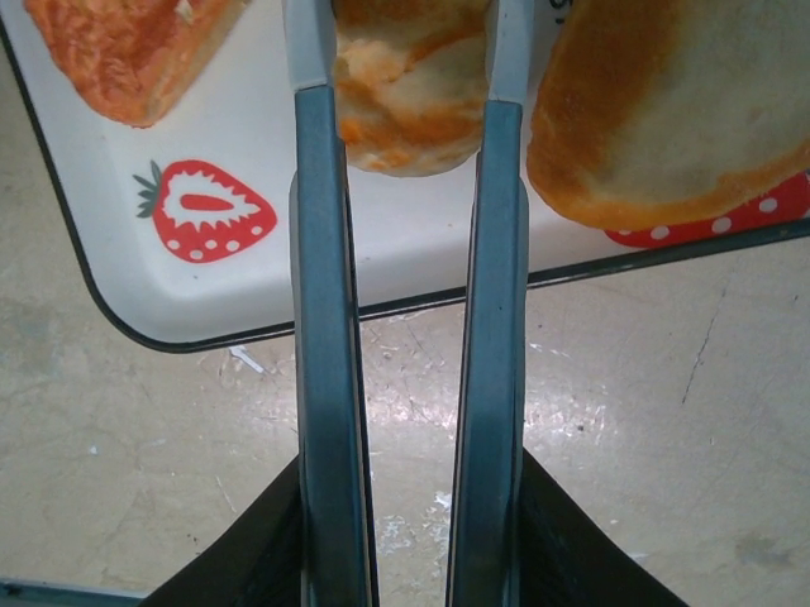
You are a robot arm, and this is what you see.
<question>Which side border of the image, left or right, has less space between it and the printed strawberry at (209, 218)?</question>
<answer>left</answer>
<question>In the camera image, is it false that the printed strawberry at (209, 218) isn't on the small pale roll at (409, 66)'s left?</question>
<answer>yes</answer>
